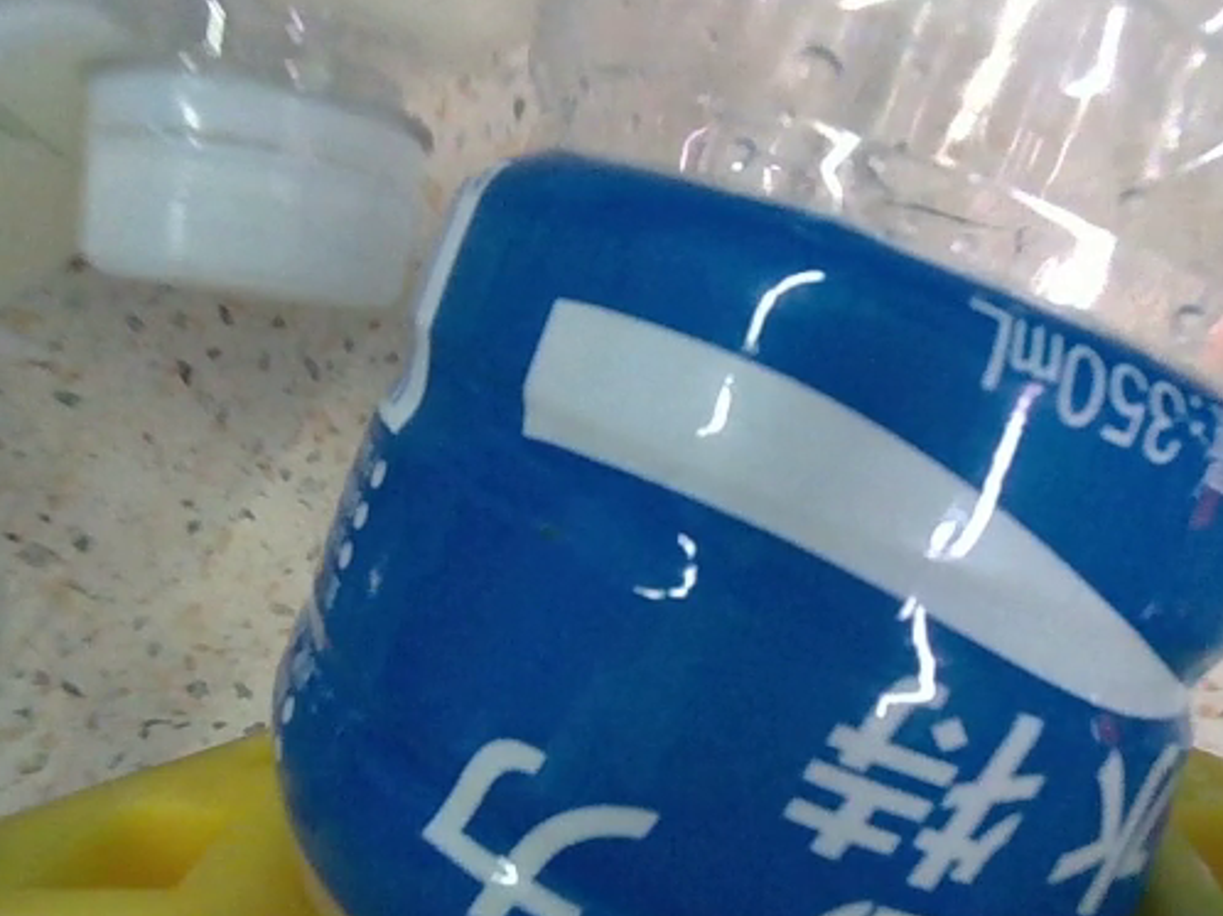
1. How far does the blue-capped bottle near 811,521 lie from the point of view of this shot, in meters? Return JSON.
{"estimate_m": 0.053}
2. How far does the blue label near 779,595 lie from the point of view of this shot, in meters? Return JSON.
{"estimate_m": 0.052}
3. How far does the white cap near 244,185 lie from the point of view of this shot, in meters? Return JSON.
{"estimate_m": 0.084}
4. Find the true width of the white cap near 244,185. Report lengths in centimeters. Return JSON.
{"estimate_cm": 1.8}
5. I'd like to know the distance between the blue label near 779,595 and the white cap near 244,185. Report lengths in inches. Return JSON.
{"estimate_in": 2.4}
